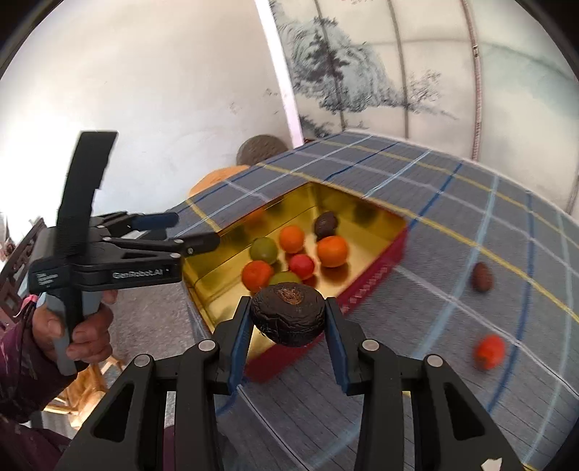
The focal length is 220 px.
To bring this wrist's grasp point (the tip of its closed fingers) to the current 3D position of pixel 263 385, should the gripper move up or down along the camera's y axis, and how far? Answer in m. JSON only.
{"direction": "down", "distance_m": 0.091}

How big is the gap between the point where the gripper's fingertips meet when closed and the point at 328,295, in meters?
0.118

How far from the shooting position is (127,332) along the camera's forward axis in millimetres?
1014

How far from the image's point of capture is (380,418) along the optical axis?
0.041m

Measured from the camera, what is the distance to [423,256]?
24.4 centimetres

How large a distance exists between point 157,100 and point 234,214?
1.419 meters

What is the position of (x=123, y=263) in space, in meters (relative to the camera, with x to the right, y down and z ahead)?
(-0.102, 0.010, 0.111)

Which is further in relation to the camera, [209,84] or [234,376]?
[209,84]

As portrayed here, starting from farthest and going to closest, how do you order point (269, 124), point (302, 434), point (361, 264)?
point (269, 124) → point (361, 264) → point (302, 434)

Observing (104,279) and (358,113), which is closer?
(104,279)

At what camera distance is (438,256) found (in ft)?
0.779

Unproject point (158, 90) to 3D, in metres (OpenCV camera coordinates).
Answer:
(-0.893, -1.079, 1.056)

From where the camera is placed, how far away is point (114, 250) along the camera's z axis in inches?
4.65

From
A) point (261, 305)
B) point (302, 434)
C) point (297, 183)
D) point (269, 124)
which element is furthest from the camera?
point (269, 124)

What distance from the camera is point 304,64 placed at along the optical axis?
1.211 m

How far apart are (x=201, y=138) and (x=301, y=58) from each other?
0.963 meters

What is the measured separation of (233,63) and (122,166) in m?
1.116

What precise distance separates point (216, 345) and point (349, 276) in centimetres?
20.1

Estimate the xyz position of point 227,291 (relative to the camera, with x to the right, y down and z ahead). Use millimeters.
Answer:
(-76, 56, 270)

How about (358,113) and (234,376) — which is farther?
(358,113)

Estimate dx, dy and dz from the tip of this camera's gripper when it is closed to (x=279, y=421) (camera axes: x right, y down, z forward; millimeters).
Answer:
(-8, 112, 18)

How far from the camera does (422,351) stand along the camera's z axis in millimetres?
163

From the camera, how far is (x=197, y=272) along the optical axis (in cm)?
28.5

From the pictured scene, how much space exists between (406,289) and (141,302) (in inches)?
57.77

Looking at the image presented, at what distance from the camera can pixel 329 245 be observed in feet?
0.815

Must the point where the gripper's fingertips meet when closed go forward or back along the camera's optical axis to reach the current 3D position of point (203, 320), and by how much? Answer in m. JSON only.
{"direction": "forward", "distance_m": 0.058}

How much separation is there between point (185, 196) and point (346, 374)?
70.04 inches
